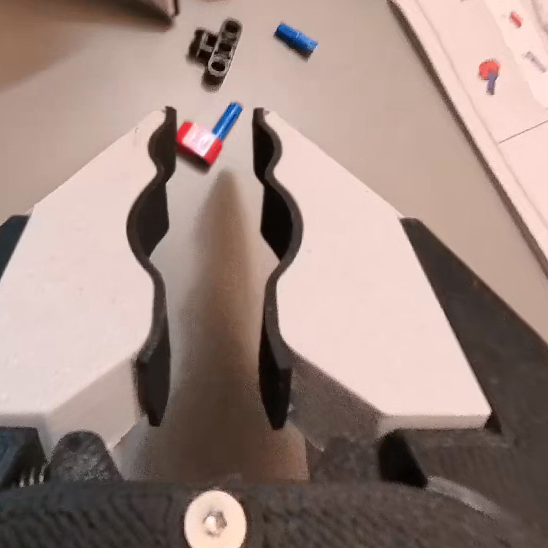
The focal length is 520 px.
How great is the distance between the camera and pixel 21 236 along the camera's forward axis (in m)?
0.085

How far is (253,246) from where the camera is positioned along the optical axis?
171 millimetres

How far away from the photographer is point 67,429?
0.219 ft

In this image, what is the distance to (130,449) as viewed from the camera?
15.4 cm

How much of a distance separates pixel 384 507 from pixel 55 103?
0.147 meters

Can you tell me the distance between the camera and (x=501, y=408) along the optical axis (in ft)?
0.238

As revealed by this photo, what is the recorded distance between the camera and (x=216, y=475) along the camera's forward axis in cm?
16.0

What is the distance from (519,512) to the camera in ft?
0.211

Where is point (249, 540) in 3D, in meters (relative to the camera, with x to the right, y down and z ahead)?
(-0.003, 0.024, 0.055)

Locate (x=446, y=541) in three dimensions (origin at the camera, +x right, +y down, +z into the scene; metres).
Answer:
(0.015, 0.023, 0.057)

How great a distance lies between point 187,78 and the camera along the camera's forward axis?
0.554 feet

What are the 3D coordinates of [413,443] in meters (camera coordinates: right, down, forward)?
(0.015, 0.018, 0.068)

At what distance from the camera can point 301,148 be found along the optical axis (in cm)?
11.2
